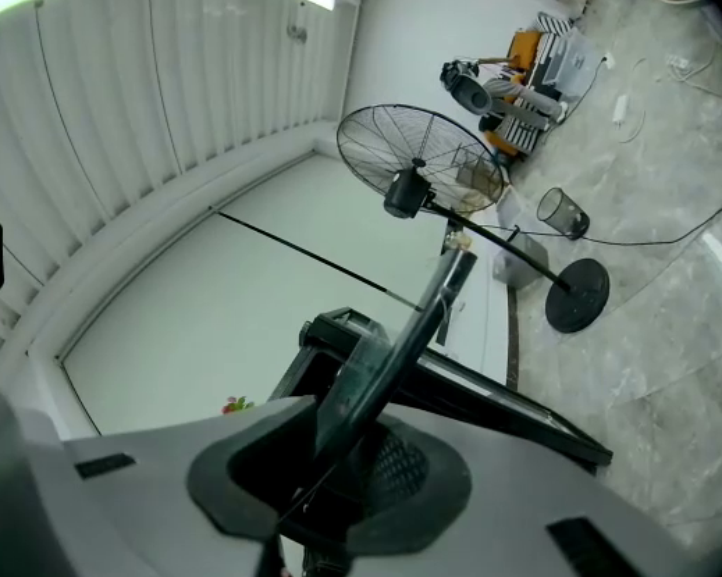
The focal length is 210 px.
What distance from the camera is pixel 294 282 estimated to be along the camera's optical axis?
1305 millimetres

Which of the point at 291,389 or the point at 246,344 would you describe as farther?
the point at 246,344

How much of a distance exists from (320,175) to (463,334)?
2164 mm

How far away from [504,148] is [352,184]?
1.904m

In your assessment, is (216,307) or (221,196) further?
(221,196)

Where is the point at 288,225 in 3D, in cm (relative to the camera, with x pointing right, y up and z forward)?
(-58.1, 51.7, 161.7)

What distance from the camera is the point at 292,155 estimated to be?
90.11 inches

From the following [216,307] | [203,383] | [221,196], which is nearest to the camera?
[203,383]

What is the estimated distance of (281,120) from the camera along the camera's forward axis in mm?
2124

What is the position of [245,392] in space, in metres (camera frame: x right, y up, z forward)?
(-0.556, -0.510, 0.861)

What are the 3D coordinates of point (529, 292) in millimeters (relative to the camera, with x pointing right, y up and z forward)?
(1201, -17, 1312)

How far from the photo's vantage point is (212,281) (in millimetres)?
1169

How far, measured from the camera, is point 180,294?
106.0 centimetres

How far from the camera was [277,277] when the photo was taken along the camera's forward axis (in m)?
1.300

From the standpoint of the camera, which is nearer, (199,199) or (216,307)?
(216,307)

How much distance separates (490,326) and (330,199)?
5.650 ft

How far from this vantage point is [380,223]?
6.164ft

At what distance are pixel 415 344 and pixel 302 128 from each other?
3.392 meters

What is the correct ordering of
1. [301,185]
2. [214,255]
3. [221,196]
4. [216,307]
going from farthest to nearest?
[301,185] > [221,196] > [214,255] > [216,307]

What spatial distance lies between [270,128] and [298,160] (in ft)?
1.722

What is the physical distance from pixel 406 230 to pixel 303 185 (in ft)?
3.798

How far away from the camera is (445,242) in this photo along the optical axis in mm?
2013

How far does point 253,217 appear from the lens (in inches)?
63.20
